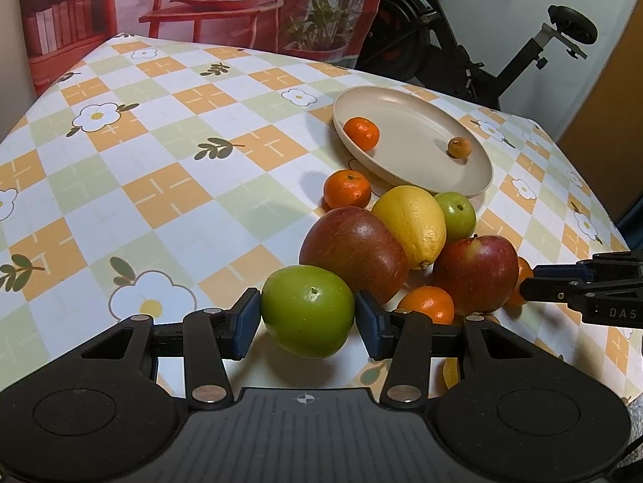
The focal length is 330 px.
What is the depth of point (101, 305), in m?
0.177
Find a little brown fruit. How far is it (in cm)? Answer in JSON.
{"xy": [459, 148], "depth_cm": 35.8}
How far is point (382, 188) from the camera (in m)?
0.307
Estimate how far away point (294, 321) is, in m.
0.135
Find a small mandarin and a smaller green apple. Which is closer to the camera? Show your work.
Small mandarin: at (362, 132), depth: about 31.4 cm
Smaller green apple: at (456, 216), depth: about 24.8 cm
Comparison: 24.8 < 31.4
Closer to the camera: smaller green apple
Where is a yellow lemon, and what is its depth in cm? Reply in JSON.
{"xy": [410, 225], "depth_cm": 21.8}
